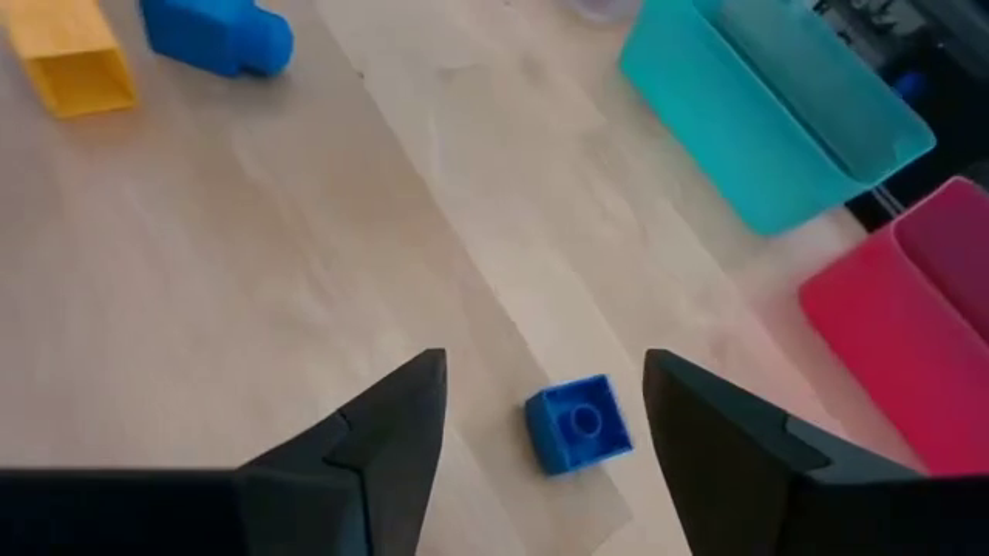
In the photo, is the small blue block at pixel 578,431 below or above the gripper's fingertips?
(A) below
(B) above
(A) below
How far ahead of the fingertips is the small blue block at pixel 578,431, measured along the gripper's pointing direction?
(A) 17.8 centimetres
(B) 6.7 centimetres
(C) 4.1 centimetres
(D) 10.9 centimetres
(B) 6.7 centimetres
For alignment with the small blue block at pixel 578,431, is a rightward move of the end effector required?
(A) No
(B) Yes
(B) Yes
